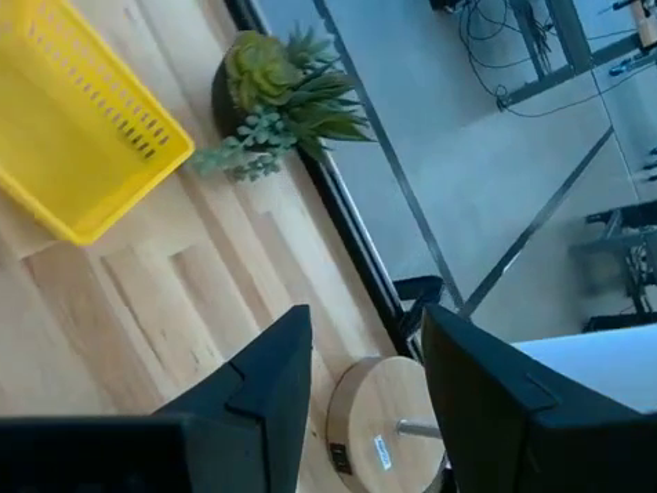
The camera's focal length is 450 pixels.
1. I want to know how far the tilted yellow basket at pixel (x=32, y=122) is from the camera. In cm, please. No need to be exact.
32 cm
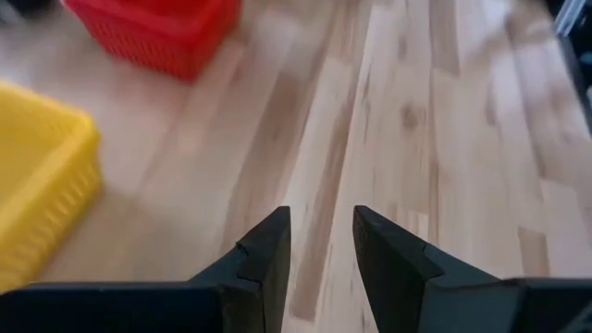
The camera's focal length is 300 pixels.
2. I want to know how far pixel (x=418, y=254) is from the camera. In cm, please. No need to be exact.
7 cm
